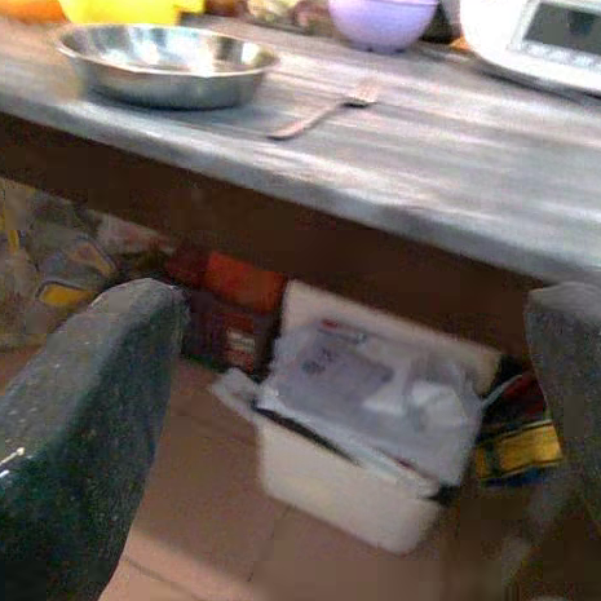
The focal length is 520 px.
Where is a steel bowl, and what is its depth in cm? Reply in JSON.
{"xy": [142, 53], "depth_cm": 42.4}
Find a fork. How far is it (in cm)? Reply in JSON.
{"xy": [363, 94], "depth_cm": 46.0}
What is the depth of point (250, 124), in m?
0.357
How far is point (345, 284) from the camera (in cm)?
35.7
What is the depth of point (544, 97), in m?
0.568
